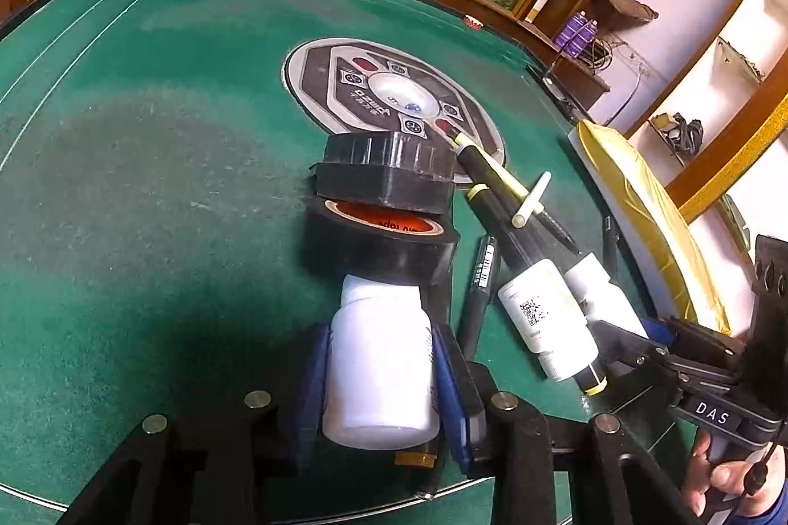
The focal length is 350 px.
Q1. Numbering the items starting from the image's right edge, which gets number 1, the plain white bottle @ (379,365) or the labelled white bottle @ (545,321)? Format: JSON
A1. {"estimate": "the labelled white bottle"}

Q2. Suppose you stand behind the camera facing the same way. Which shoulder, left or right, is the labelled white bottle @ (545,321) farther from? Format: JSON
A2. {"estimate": "left"}

